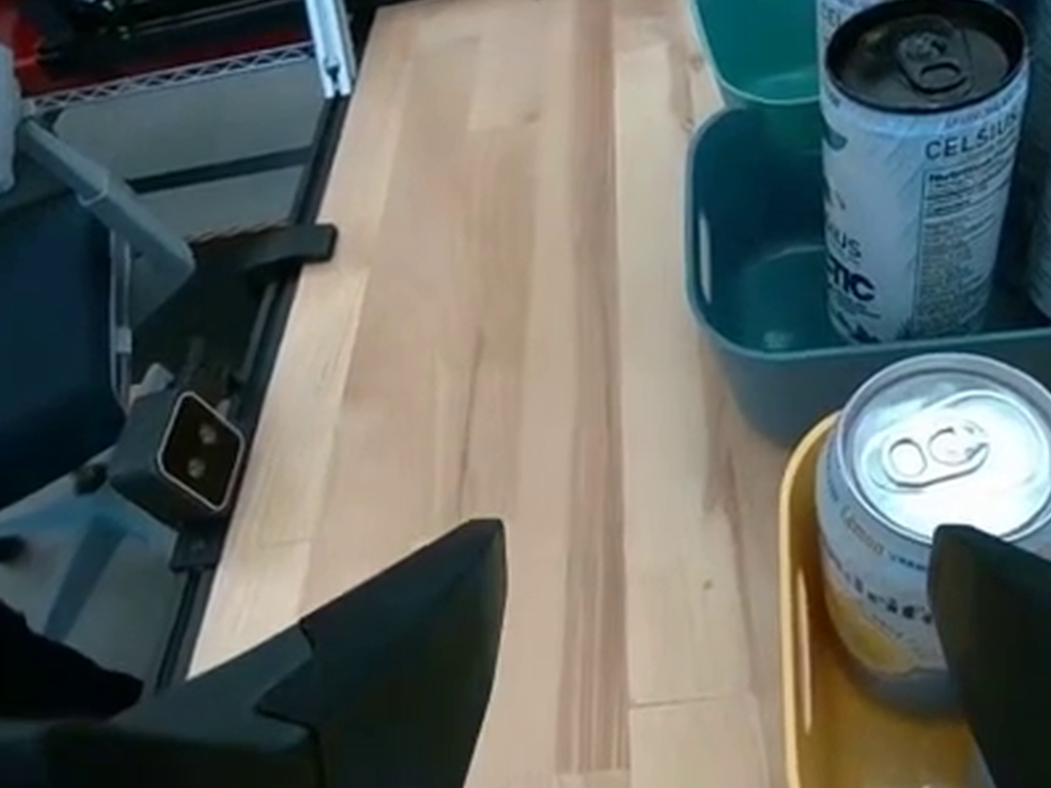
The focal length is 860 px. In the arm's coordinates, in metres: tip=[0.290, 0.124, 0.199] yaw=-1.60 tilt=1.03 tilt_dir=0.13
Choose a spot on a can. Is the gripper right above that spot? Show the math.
Can: at (928, 69)
Where the gripper would land: (813, 784)
Offset right in the picture ~ 0.058 m
Offset up in the picture ~ 0.164 m
Picture right, in the arm's axes = (cos(yaw), sin(yaw)) = (cos(-1.60), sin(-1.60)) = (-0.029, -1.000)
Picture up, in the arm's axes = (-sin(yaw), cos(yaw)) = (1.000, -0.029)
Move = offset right * picture right + offset up * picture up = 0.058 * (-0.029, -1.000) + 0.164 * (1.000, -0.029) = (0.162, -0.063) m
Goal = tip + move = (0.290, 0.124) + (0.162, -0.063) = (0.452, 0.061) m
Length of the move = sqrt(0.162**2 + (-0.063)**2) = 0.174 m
Lined up (within 0.02 m)? 0.174 >= 0.02, so no
